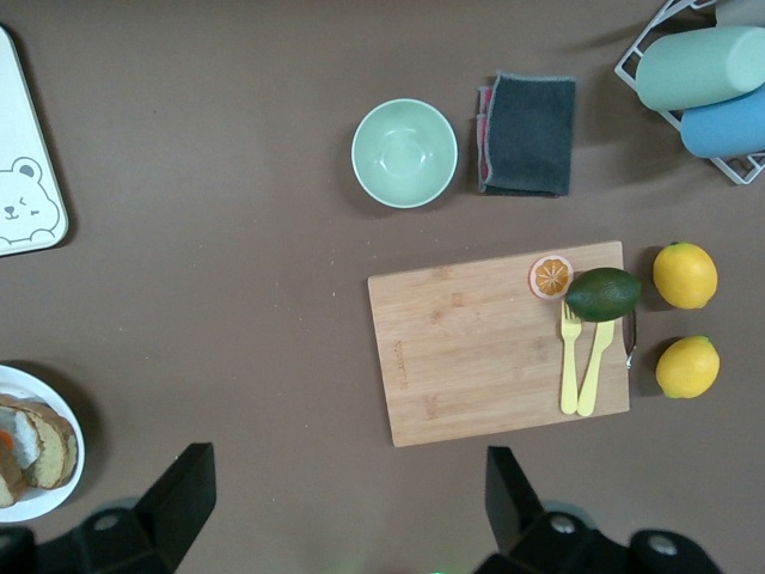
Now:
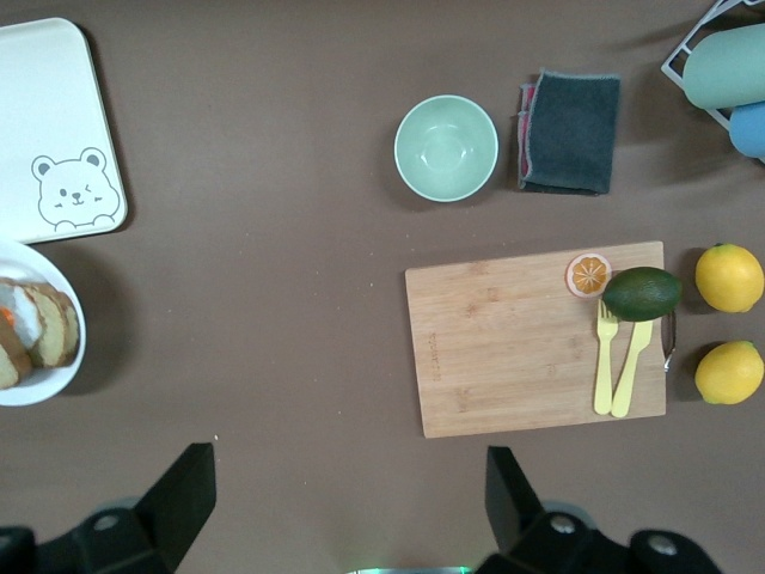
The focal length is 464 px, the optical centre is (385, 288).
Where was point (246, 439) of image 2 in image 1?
hidden
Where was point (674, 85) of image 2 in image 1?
[628, 87]
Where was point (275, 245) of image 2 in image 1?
[231, 257]
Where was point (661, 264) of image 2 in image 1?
[621, 264]
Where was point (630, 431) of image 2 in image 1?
[596, 428]
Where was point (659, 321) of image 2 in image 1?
[620, 320]
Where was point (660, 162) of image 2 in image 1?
[616, 162]
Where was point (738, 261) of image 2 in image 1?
[692, 259]
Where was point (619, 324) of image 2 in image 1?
[582, 325]
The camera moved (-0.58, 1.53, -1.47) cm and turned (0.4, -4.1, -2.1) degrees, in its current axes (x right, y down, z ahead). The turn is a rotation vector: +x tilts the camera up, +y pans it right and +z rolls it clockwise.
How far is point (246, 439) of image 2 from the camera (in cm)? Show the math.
Same point in image 1: hidden, so can't triangulate
Depth ~ 67.4 cm
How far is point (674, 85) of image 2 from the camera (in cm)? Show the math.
Same point in image 1: (628, 87)
Lens distortion: small
With the camera's turn undone = (628, 87) rotated by (-0.4, 4.1, 2.1) degrees = (679, 92)
Shift in y = 92 - 85 = 7 px, too small to triangulate
Depth ~ 55.7 cm
